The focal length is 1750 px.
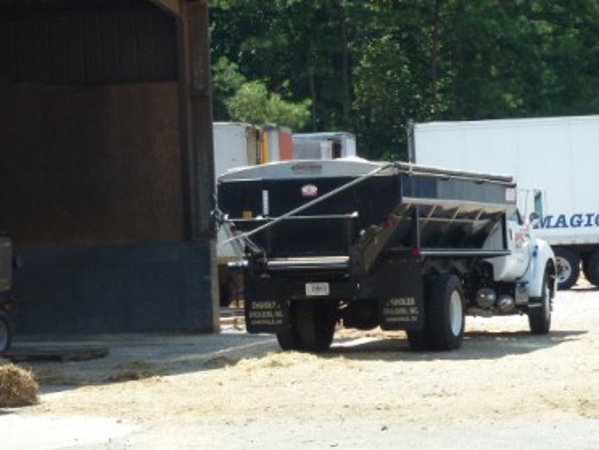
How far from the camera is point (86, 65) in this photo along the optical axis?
28953 millimetres

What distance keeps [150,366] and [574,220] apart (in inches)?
702

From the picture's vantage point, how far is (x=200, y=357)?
22.8m

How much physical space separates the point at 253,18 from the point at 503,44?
8679 mm

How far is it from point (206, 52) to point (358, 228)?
26.3ft

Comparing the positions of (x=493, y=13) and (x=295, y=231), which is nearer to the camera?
(x=295, y=231)

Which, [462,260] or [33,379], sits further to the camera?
[462,260]

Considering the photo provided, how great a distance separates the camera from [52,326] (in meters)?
28.9

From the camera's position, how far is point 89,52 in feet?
94.8

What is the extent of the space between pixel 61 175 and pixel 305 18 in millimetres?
24027

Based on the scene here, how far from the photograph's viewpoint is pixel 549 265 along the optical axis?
25.4m

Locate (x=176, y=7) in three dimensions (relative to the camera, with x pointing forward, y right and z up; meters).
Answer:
(27.80, -1.96, 3.46)

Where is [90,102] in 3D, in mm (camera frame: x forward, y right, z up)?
(28950, -3458, 2028)

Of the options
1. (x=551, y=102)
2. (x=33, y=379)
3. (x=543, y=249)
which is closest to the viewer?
(x=33, y=379)

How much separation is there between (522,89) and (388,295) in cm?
3660

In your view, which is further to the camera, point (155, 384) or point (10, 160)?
point (10, 160)

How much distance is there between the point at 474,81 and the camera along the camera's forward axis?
56.2 meters

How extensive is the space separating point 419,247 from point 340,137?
18526 mm

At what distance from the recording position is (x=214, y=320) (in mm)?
27781

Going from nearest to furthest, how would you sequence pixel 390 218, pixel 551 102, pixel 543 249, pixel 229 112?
pixel 390 218 < pixel 543 249 < pixel 229 112 < pixel 551 102

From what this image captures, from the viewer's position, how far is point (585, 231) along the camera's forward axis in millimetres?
37376

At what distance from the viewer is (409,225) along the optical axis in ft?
69.6

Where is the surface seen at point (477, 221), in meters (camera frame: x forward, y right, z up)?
(23.41, 2.36, 0.04)
